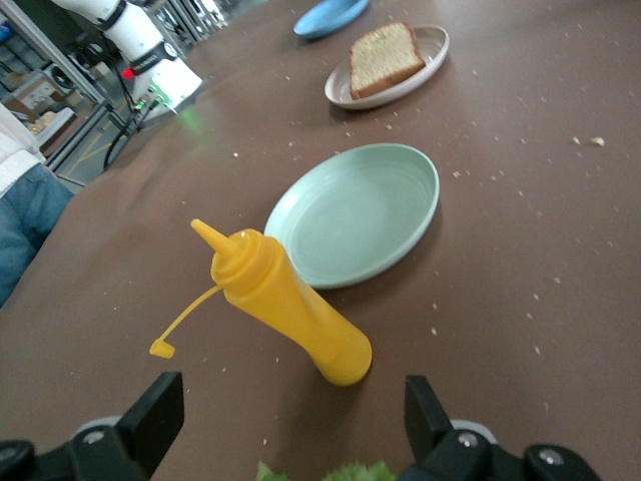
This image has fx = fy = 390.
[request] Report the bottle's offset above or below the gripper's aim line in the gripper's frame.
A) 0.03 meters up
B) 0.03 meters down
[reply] A
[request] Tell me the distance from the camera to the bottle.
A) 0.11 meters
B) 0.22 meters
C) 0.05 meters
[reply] B
